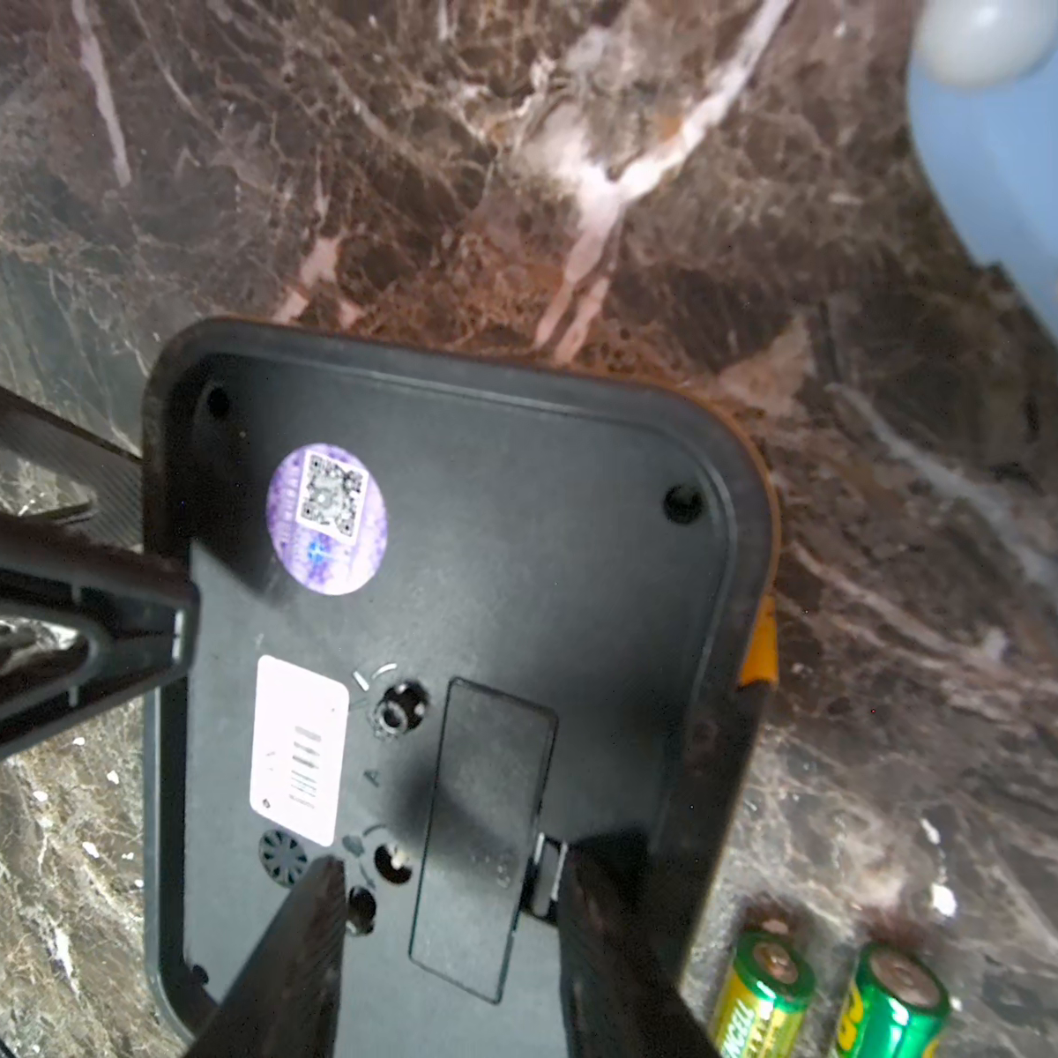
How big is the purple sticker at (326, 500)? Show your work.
True size: about 2.3 cm
Edges: (326, 444), (326, 593)
Size in the image = 593 - 444 = 149 px
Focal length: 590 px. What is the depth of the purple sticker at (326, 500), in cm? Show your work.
Depth = focal length * true size / size in the image = 590 * 2.3 / 149 = 9.1 cm
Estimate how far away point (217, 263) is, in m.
0.138
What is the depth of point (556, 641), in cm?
8.6
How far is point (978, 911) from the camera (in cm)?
10.6
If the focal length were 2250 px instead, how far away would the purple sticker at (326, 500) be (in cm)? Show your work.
Depth = focal length * true size / size in the image = 2250 * 2.3 / 149 = 34.7 cm
